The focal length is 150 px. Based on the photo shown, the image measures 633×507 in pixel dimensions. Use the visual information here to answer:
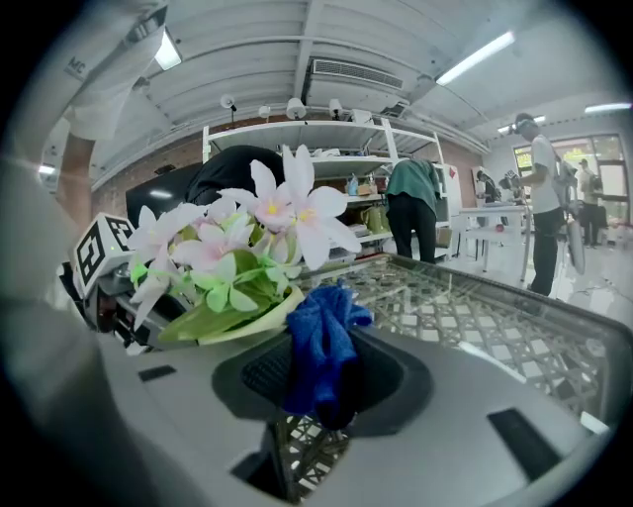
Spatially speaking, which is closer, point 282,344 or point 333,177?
point 282,344

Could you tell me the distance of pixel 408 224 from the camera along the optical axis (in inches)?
40.50

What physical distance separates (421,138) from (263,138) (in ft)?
6.774

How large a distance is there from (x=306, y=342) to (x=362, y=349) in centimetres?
3.4

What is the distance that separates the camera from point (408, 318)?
189 mm

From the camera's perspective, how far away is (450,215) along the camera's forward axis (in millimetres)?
1797

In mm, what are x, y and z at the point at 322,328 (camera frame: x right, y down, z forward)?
(0, 47, 87)

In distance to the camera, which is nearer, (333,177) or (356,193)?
(356,193)

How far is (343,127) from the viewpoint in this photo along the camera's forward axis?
130.2cm

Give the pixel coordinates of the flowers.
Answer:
(247, 238)

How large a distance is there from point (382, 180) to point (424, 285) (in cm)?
229.9

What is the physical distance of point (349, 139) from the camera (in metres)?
1.599

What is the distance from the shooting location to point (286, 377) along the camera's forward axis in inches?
3.06

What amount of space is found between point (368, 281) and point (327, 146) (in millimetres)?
2076

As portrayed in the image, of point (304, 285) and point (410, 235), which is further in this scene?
point (410, 235)

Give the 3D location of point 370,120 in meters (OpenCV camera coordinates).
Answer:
(0.562, -1.595, 1.372)

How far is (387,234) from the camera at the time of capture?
5.030ft

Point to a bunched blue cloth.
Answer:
(321, 347)

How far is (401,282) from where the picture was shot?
0.300m
